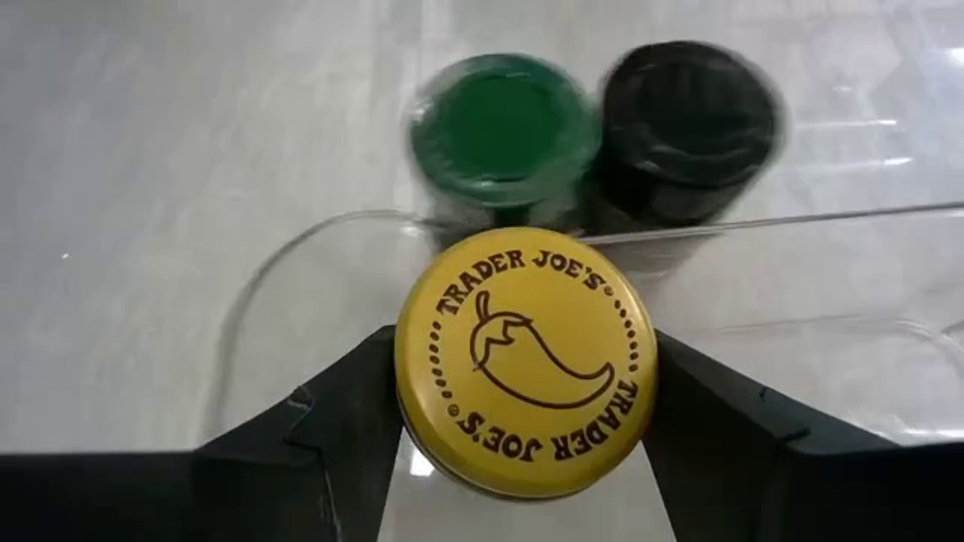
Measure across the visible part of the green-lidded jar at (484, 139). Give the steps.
Physical size ≈ 4.4 cm
Edges: (410, 138), (598, 142)
Size in pixels = √((598 - 410)² + (142 - 138)²) = 188 px
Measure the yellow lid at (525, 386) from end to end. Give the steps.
Physical size ≈ 4.8 cm
Edges: (525, 228), (525, 497)
Size in pixels = 497 - 228 = 269 px
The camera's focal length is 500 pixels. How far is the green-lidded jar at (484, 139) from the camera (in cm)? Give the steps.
Distance = focal length × physical size / size in pixels = 500 × 4.4 / 188 = 11.7 cm
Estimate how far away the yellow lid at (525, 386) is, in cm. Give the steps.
Distance = focal length × physical size / size in pixels = 500 × 4.8 / 269 = 8.9 cm
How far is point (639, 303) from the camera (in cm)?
9.4
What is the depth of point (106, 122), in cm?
26.0
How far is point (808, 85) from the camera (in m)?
0.252
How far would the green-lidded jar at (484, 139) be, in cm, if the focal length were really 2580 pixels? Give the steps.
Distance = focal length × physical size / size in pixels = 2580 × 4.4 / 188 = 60.4 cm
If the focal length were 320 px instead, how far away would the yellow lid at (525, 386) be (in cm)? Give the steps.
Distance = focal length × physical size / size in pixels = 320 × 4.8 / 269 = 5.7 cm
